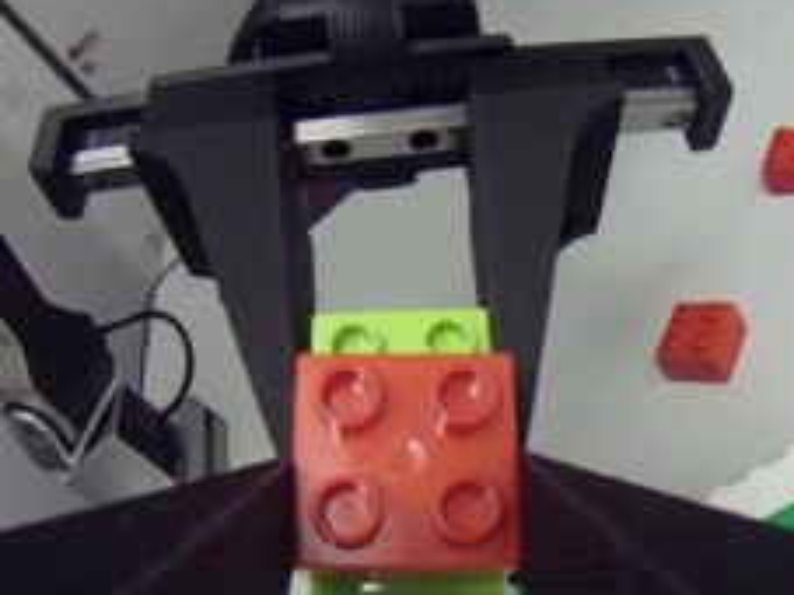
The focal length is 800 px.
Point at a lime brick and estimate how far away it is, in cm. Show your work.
Pixel: (365, 327)
Edges: (312, 336), (487, 331)
Apparent size = √((487 − 312)² + (336 − 331)²) = 175 px
Real size ≈ 3.0 cm
Distance from the camera = focal length × real size ÷ apparent size = 800 × 3.0 ÷ 175 = 13.7 cm
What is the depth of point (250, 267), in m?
0.142
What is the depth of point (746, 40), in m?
0.507
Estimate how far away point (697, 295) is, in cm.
37.8
